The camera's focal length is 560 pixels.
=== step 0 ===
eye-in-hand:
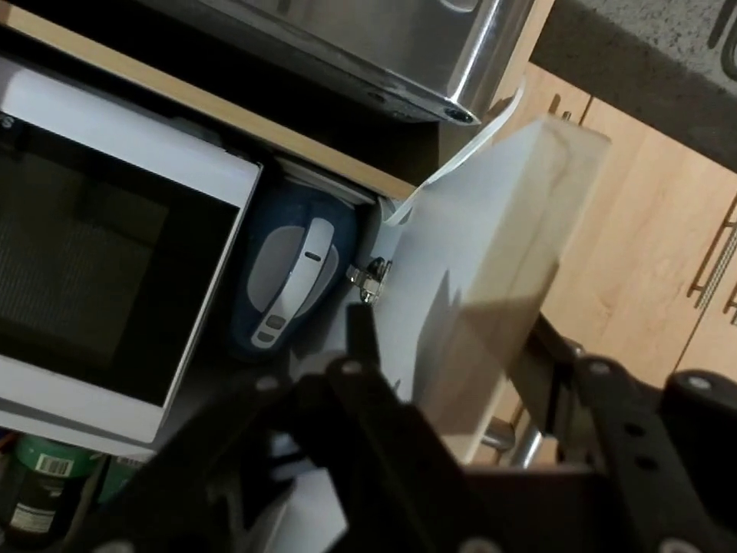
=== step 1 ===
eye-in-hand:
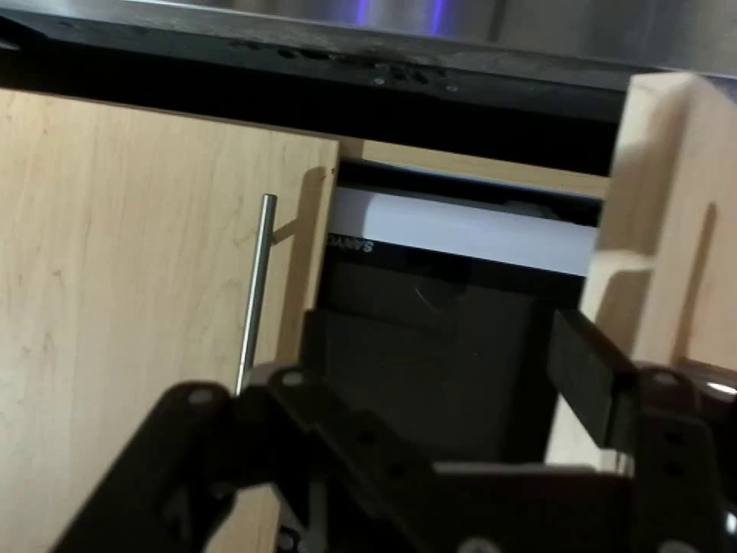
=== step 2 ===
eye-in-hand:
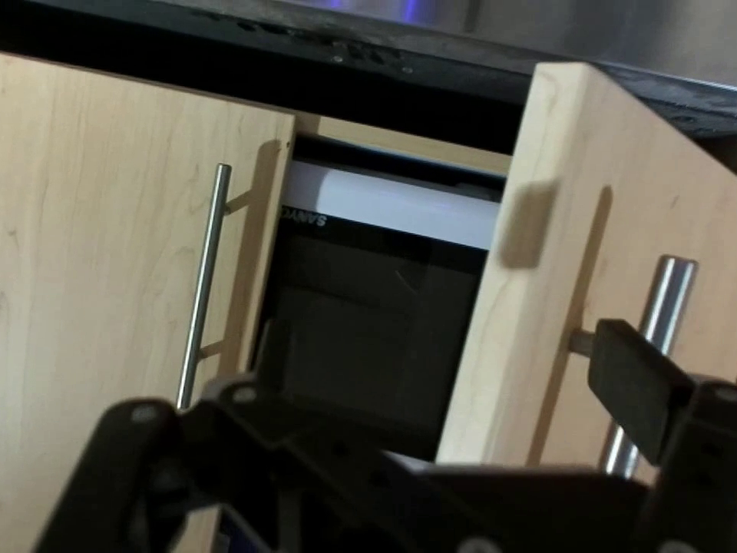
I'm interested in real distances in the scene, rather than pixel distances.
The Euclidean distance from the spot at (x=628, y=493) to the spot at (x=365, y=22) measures 34.8 centimetres.
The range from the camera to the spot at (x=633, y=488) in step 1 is 8.5 centimetres.
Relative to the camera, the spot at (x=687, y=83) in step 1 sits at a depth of 19.4 centimetres.
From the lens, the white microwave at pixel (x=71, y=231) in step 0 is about 47.5 centimetres away.
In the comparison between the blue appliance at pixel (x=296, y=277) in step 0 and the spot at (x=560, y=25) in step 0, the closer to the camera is the blue appliance at pixel (x=296, y=277) in step 0.
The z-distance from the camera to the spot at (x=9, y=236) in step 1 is 45.7 centimetres.
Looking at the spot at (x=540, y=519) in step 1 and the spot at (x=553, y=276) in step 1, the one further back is the spot at (x=553, y=276) in step 1.
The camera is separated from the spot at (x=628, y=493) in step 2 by 9.3 centimetres.
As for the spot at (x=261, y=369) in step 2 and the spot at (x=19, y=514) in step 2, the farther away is the spot at (x=19, y=514) in step 2.
